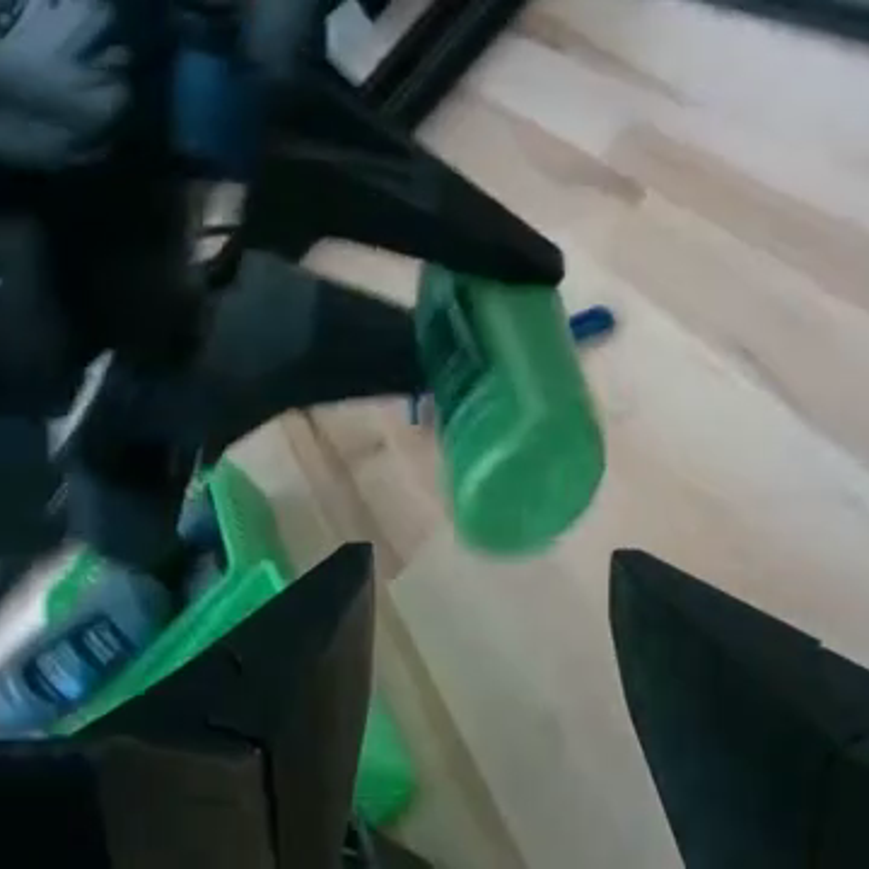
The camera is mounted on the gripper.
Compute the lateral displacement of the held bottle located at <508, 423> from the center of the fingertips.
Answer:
Laterally, the held bottle located at <508, 423> lies away from the gripper tips by 0.006 m to the right.
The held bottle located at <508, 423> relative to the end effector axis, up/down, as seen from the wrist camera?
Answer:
In the wrist camera image, the vertical offset of the held bottle located at <508, 423> from the gripper's pointing line is 0.009 m up.
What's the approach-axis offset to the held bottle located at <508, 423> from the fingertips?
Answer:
In the gripper's forward direction, the gap from the tips to the held bottle located at <508, 423> measures 0.041 m.
